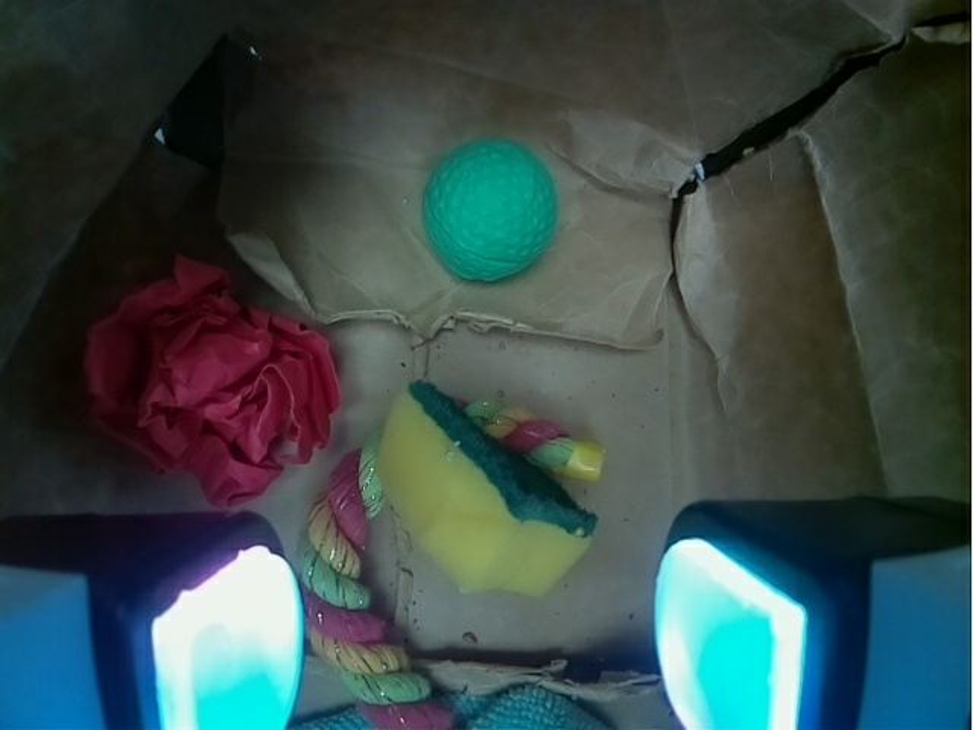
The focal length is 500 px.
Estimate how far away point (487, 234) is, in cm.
13.8
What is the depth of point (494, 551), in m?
0.111
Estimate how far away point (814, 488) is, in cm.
13.9
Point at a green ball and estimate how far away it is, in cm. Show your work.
Pixel: (491, 198)
Edge pixels: (491, 140), (491, 280)
Span in pixels = 280 - 140 = 140 px
Actual span ≈ 3.9 cm
Distance from the camera = focal length · actual span / span in pixels = 500 · 3.9 / 140 = 13.9 cm
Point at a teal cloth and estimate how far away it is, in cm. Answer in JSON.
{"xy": [525, 707], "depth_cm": 13.7}
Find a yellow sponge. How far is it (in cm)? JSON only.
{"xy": [491, 517], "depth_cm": 11.0}
